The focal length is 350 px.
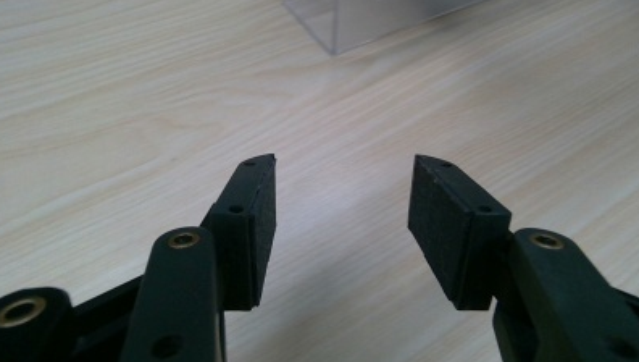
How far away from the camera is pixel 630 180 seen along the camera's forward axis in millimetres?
159

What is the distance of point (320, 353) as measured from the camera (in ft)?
0.39

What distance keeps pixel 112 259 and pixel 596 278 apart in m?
0.15

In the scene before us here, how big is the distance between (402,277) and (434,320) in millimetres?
19

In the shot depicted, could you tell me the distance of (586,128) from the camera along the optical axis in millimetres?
177

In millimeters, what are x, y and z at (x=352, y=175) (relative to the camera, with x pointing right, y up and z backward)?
(15, 3, -158)

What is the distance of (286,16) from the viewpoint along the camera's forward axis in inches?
8.73

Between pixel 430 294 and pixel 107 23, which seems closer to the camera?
pixel 430 294

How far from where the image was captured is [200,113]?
0.577 feet

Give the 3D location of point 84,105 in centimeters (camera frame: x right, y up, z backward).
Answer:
(-11.9, 3.8, -17.8)

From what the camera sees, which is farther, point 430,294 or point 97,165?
point 97,165

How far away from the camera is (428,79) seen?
0.634 feet

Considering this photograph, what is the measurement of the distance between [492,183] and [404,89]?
6.8 centimetres

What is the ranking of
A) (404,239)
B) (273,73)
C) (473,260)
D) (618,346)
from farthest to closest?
(273,73)
(404,239)
(473,260)
(618,346)

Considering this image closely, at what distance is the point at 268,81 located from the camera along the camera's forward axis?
18.9 cm

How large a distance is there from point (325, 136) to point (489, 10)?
6.15 inches

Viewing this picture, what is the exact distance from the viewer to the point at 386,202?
0.15 metres

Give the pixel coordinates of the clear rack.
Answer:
[342, 23]
